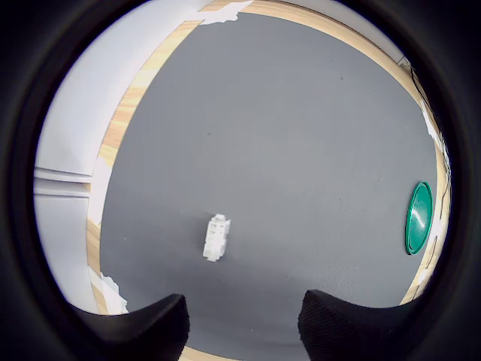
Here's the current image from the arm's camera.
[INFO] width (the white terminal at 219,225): 1.2 centimetres
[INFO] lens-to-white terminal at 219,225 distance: 12.3 centimetres
